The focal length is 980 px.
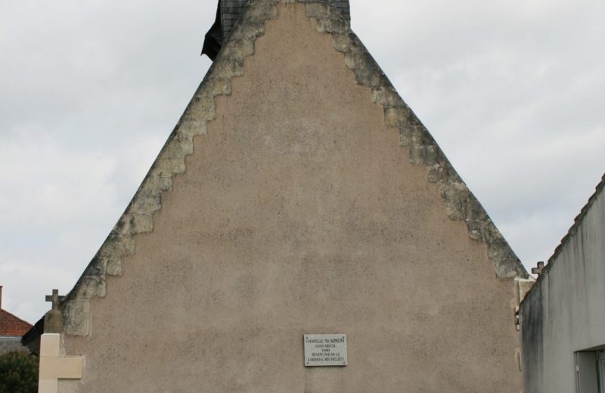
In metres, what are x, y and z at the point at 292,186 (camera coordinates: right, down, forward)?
(-0.10, -0.10, 9.73)

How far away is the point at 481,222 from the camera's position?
9.77m

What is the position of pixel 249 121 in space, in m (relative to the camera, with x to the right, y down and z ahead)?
(-0.53, -0.76, 9.85)

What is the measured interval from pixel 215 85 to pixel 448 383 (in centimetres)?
374

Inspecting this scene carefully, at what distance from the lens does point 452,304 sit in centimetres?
959

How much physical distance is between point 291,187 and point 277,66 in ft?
4.23

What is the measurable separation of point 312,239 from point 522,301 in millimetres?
2093

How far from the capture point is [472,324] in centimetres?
955

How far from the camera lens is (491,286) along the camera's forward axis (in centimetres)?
962

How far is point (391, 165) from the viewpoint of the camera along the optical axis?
32.3 feet

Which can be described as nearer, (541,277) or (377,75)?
(541,277)

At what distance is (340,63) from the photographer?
1009 centimetres

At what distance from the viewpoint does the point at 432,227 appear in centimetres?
973

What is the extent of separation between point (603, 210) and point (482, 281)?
9.35 ft

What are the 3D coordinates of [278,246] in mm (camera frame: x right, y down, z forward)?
(-233, 492, 9562)

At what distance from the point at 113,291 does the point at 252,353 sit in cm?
144

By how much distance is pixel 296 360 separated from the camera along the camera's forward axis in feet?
30.5

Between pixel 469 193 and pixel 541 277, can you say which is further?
pixel 469 193

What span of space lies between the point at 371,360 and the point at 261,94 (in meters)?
2.88

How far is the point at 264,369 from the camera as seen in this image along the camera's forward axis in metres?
9.26
